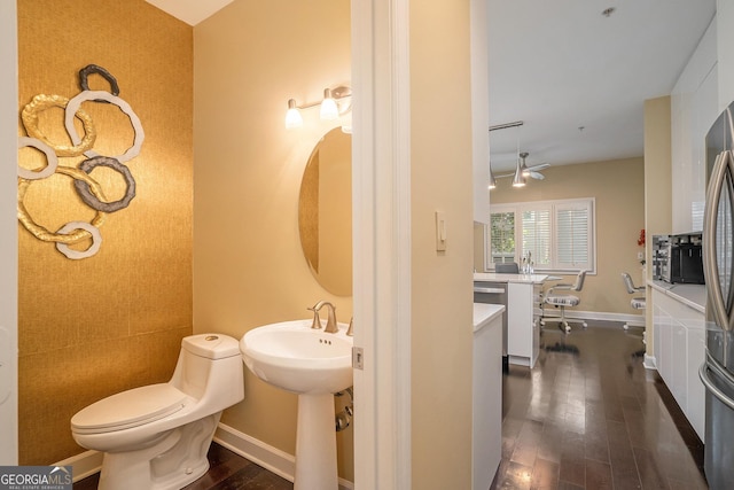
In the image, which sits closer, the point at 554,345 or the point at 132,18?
the point at 132,18

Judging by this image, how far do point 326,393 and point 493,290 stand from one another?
3.02 meters

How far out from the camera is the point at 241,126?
7.03 feet

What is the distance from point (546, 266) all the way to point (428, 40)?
6396 millimetres

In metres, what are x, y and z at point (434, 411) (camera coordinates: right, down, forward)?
(0.22, 0.53, 1.12)

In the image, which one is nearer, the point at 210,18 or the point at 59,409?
the point at 59,409

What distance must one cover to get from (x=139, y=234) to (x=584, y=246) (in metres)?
6.65

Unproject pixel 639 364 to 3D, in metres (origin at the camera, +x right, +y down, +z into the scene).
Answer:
(2.93, 1.28, 3.74)

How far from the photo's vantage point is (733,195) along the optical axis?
1.37 metres

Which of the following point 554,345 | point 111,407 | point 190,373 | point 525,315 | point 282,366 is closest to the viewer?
point 282,366

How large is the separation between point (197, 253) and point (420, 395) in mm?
1941

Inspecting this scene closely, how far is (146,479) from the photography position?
1.68m

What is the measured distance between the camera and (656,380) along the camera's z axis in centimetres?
328

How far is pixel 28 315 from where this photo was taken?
66.6 inches

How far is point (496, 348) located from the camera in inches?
74.1

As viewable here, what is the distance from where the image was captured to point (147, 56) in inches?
85.6

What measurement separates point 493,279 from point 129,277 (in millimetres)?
3389

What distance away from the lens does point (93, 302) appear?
1.93 metres

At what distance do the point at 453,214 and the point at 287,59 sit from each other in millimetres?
1360

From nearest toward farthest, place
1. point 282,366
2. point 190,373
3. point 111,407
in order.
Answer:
point 282,366, point 111,407, point 190,373

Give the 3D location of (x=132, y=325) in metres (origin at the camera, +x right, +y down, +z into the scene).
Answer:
(-1.42, 0.49, 2.10)

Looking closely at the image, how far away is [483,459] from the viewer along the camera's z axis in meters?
1.67
